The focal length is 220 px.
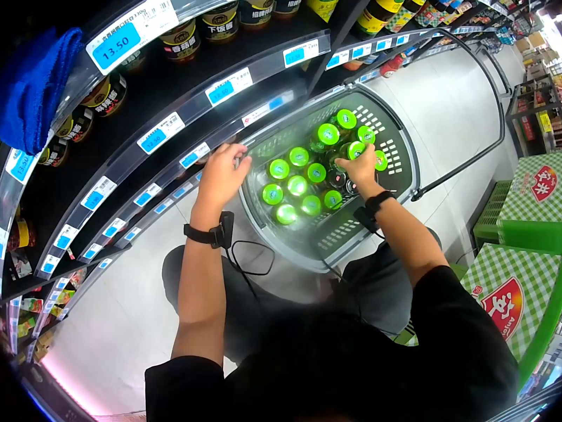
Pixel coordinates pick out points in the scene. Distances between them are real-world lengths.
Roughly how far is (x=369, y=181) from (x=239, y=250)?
0.617 meters

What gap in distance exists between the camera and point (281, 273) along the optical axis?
2.815ft

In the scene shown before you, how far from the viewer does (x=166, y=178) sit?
489 mm

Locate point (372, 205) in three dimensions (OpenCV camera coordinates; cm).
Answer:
(20.1, -1.0, 44.4)

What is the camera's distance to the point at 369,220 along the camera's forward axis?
1.532 feet

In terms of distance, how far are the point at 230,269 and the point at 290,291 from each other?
0.485 metres

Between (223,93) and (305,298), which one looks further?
(305,298)

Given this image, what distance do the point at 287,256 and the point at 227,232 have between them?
0.153m

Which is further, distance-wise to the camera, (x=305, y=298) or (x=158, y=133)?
(x=305, y=298)

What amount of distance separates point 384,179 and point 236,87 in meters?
0.569

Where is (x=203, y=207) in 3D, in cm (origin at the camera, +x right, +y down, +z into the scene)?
(-13.0, -0.5, 34.6)

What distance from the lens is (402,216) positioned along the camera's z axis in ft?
1.176

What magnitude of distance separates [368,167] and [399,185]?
194mm

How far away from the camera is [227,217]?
40.3cm

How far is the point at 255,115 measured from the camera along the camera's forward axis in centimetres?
50.9

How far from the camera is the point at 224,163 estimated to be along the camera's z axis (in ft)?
1.176

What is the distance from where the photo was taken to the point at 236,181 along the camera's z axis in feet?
1.219

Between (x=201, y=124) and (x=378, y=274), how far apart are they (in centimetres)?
58.7

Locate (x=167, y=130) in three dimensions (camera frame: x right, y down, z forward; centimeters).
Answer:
(-18.4, -12.5, 29.3)

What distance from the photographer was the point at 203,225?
345 mm
